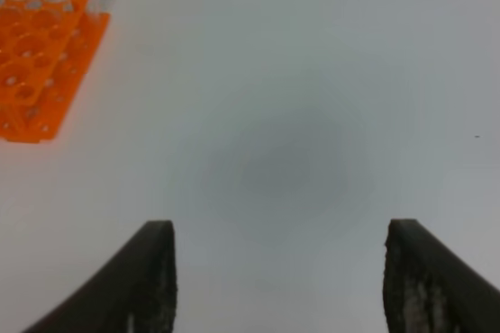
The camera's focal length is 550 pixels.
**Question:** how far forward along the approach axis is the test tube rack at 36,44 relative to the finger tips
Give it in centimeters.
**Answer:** 37.4 cm

